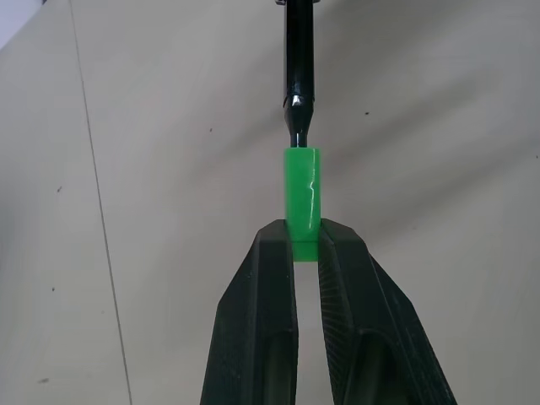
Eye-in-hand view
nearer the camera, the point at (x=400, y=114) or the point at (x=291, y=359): The point at (x=291, y=359)
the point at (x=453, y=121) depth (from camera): 16.9 cm
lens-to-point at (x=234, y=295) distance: 6.8 cm
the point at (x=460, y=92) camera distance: 17.1 cm
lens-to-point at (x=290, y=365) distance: 6.1 cm
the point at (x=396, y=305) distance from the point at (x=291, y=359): 2.3 cm
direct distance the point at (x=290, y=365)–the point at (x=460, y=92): 17.0 cm
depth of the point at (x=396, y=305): 6.5 cm
